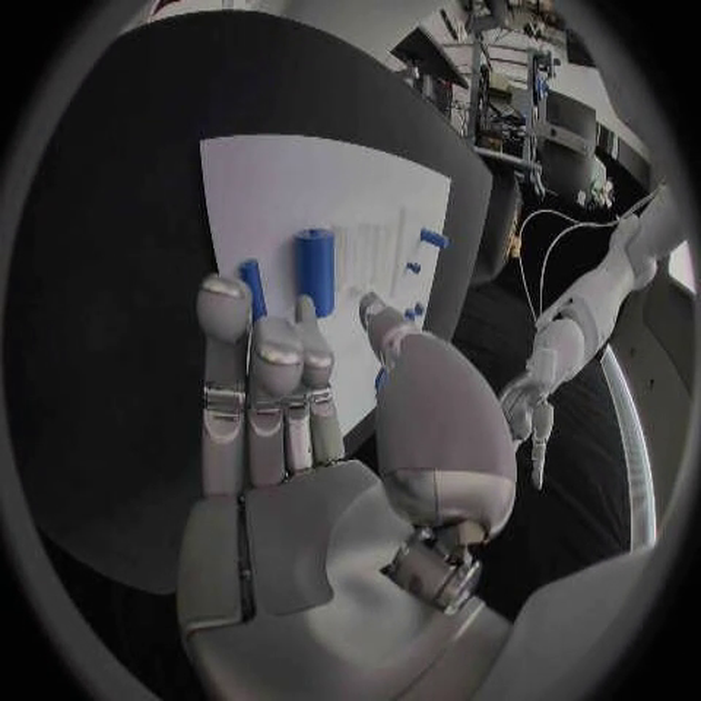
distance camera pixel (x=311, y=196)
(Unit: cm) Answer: 14.9 cm
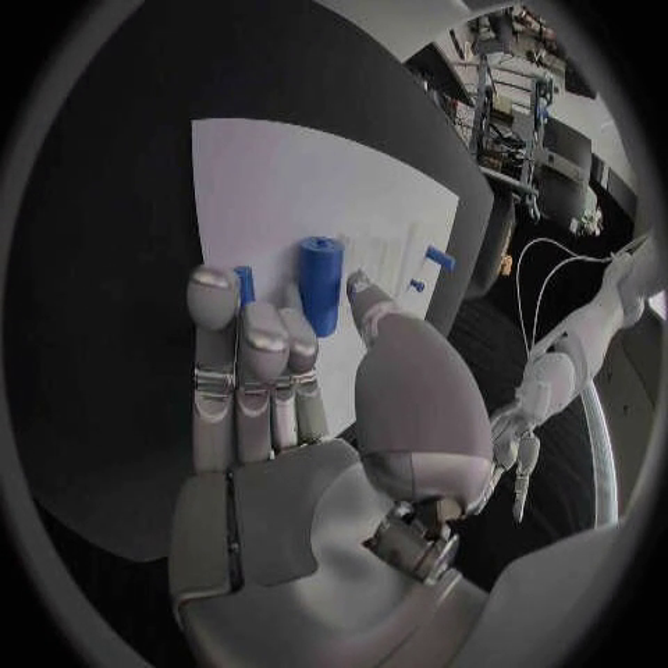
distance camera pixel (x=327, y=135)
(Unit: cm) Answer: 10.7 cm
